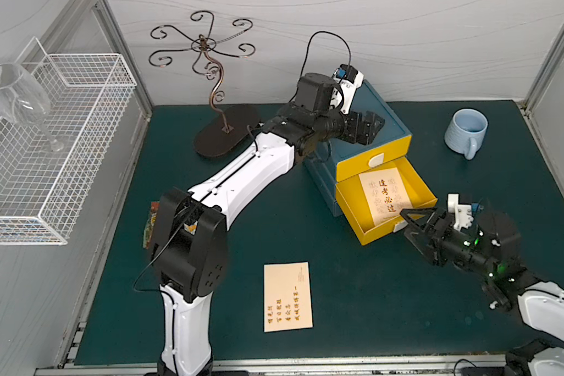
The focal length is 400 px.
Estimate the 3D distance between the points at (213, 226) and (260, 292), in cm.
44.3
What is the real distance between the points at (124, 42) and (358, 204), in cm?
75.3
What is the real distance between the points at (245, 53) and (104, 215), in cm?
57.3
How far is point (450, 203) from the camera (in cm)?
82.4
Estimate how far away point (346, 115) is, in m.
0.790
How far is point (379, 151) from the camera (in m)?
0.860
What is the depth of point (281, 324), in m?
0.834
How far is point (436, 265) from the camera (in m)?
0.795
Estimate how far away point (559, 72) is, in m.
1.142
